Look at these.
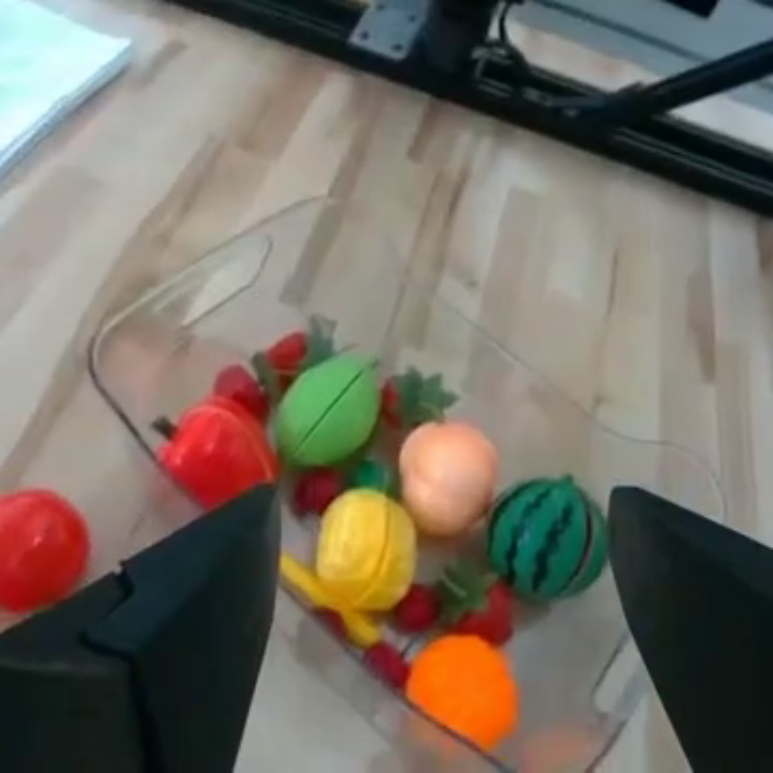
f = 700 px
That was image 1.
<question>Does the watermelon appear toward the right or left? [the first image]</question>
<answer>right</answer>
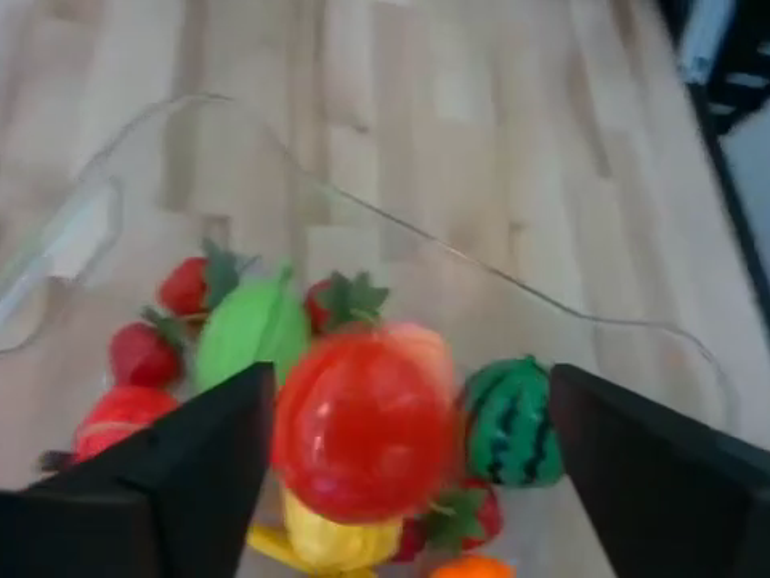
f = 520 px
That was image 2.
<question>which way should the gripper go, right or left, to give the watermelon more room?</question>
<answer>left</answer>
